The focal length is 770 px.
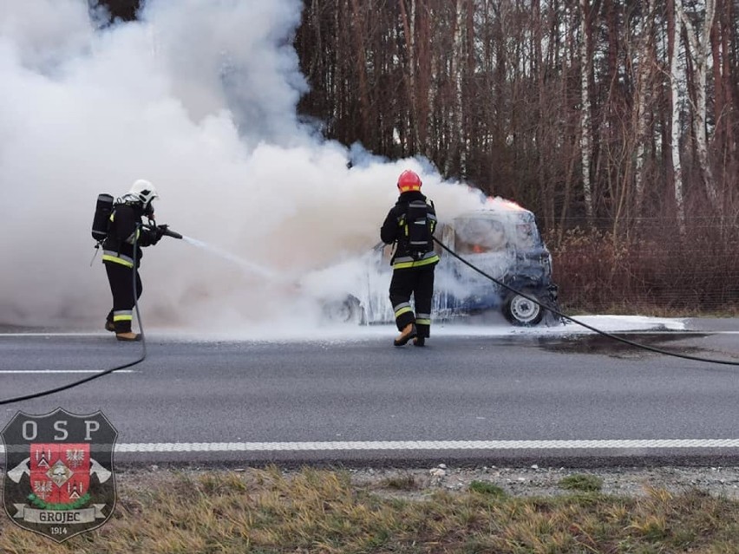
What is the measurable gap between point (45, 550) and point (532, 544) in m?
2.00

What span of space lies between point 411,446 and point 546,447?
825mm

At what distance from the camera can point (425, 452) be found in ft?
15.3

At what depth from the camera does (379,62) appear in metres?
17.6

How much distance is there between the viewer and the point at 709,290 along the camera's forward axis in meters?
14.0

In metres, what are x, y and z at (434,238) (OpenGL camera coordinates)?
(0.73, 0.43, -8.70)

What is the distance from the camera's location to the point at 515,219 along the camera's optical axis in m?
10.4

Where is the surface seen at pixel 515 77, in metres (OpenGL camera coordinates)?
(3.67, 5.00, -19.41)

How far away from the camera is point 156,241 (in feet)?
30.3

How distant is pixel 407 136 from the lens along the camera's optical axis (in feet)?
57.6

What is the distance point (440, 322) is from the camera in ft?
34.0

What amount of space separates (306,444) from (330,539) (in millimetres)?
1536

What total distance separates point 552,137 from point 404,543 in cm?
1748

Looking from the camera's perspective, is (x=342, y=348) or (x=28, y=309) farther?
(x=28, y=309)

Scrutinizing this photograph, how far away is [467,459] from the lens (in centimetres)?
456

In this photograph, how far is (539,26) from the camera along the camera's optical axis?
2066 centimetres

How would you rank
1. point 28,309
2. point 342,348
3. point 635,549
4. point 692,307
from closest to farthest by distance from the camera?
point 635,549 → point 342,348 → point 28,309 → point 692,307

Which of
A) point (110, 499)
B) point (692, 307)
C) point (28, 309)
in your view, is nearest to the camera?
point (110, 499)

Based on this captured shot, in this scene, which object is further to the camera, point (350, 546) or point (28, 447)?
point (28, 447)

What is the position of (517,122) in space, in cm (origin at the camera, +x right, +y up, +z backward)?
(364, 380, -1903)

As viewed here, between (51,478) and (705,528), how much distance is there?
313 centimetres

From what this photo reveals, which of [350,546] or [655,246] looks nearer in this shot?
[350,546]

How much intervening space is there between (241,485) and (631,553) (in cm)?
193
